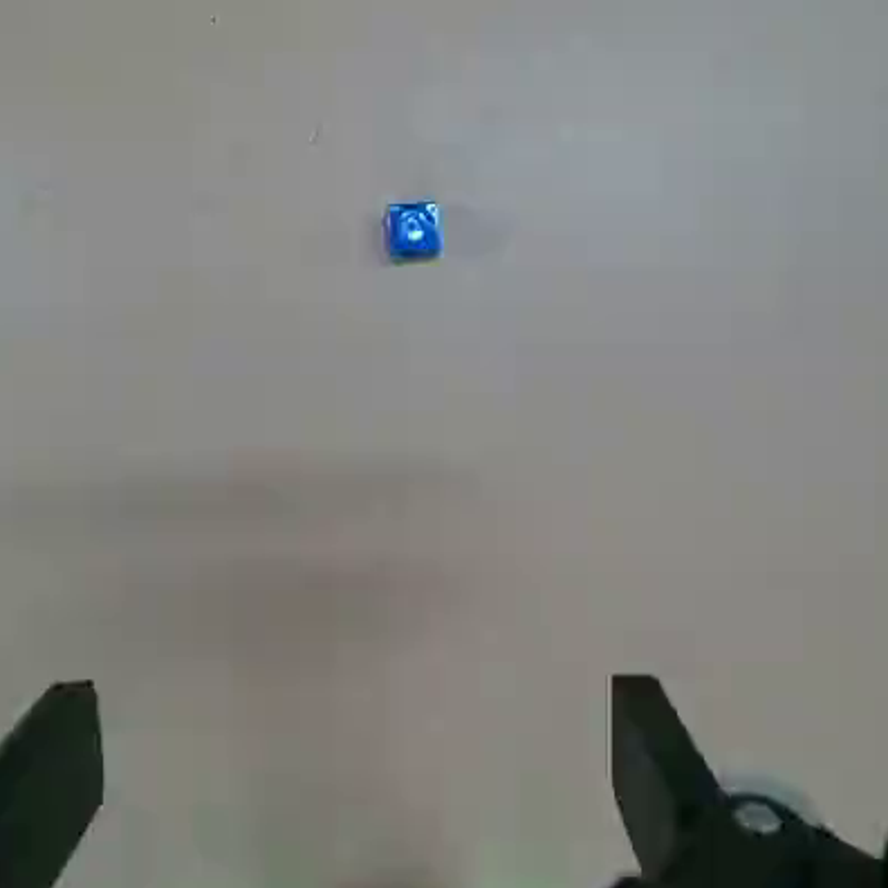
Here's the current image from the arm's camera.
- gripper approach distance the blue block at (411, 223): 42.0 centimeters
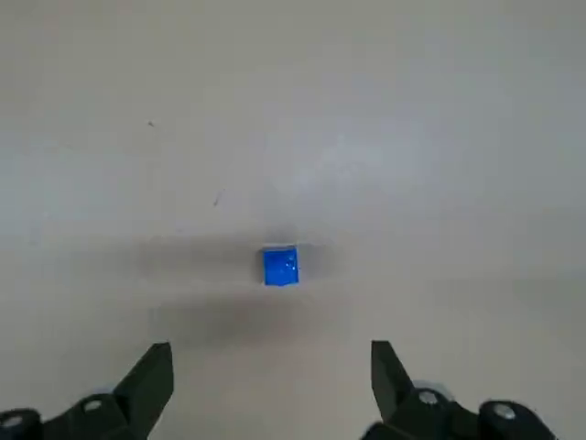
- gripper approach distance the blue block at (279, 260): 16.6 centimeters
